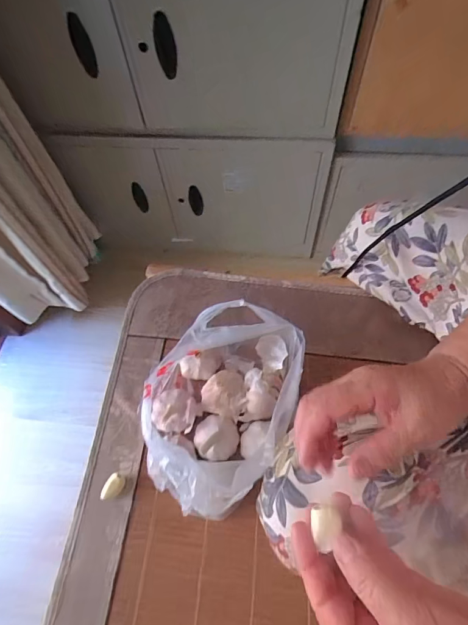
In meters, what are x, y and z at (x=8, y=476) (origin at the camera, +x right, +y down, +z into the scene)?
(-0.578, 0.421, 0.919)

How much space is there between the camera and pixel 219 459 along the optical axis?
43.3 cm

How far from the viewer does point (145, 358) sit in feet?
1.673

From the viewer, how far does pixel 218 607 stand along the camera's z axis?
1.251 feet

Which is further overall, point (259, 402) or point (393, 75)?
point (393, 75)

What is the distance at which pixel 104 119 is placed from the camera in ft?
2.695

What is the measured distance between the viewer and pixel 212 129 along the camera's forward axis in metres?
0.796

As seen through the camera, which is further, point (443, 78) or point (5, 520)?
point (5, 520)

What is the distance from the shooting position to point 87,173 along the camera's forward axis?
0.913 meters

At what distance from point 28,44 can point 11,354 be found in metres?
0.785

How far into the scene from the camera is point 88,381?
3.259 feet

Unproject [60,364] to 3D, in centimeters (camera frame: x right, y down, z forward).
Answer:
(-49.7, 14.7, 102.4)

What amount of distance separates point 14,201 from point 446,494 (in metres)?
0.859

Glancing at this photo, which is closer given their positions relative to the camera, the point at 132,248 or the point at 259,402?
the point at 259,402

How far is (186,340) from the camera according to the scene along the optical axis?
0.442 meters

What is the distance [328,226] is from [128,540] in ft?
3.074

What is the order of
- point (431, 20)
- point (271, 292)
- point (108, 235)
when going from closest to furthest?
point (271, 292) < point (431, 20) < point (108, 235)

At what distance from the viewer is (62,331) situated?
1.049 m

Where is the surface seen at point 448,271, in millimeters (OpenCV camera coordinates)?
(262, -49, 437)

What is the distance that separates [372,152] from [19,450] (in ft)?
3.817

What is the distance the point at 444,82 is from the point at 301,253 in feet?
1.833

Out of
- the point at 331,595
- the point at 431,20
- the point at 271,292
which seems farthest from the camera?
the point at 431,20

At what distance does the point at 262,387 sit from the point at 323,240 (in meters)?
0.791
